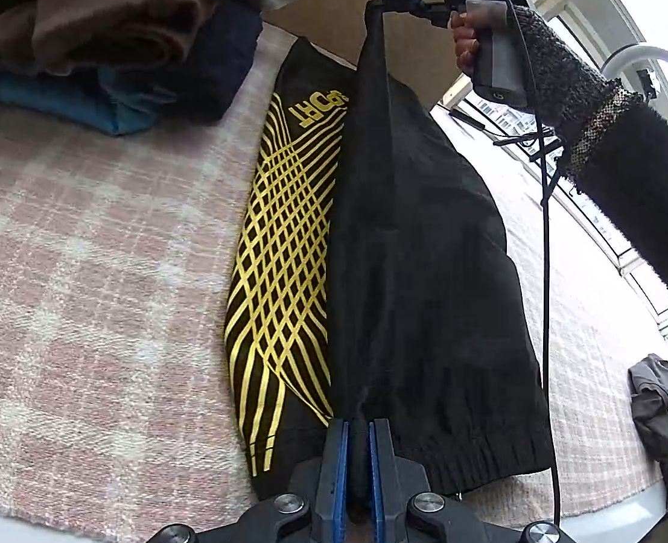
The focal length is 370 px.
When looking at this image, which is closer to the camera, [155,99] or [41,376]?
[41,376]

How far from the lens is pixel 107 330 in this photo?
127 millimetres

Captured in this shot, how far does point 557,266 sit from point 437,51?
39.1 centimetres

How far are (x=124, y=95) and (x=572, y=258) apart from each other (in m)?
0.756

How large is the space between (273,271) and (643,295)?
5.259 feet

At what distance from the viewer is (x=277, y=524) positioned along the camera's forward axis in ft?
0.205

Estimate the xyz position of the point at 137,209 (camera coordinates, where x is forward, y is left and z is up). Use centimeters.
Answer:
(16.4, 9.7, 3.4)

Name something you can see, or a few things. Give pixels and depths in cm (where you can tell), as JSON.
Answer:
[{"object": "pink checked cloth", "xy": [34, 286]}, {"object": "crumpled grey garment", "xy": [662, 412], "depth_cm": 39.6}, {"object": "black sweatshirt", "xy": [426, 262]}]

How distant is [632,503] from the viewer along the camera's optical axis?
314 mm

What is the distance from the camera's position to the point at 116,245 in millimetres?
148

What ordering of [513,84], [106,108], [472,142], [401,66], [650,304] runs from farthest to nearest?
[650,304] > [472,142] > [401,66] > [513,84] > [106,108]

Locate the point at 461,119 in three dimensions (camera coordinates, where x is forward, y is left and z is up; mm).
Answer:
(618, -227, 287)

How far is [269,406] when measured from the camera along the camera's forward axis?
13.5 cm

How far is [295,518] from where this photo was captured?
0.065 metres

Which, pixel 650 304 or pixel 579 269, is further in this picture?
pixel 650 304

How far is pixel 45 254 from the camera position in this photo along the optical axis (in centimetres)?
12.7

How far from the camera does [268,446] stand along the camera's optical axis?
4.98 inches

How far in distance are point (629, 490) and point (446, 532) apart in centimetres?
52.6
